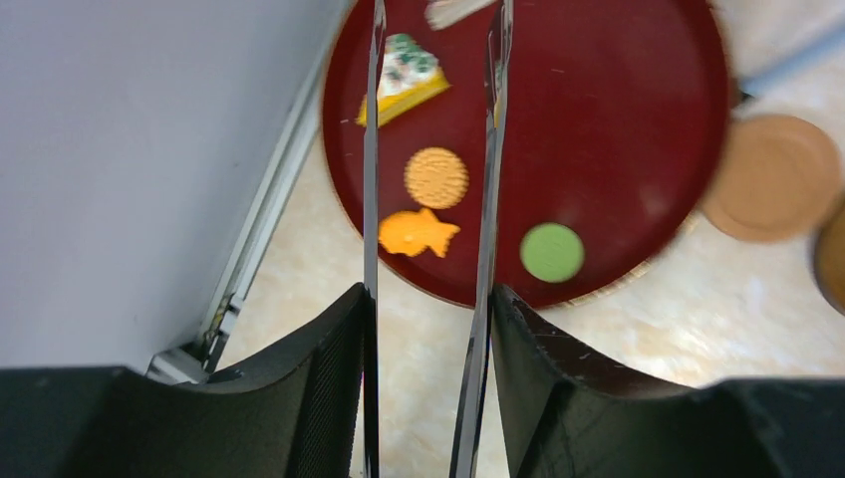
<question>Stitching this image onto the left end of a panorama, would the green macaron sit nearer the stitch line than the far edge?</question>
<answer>yes</answer>
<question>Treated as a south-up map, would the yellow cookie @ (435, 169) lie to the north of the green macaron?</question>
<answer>no</answer>
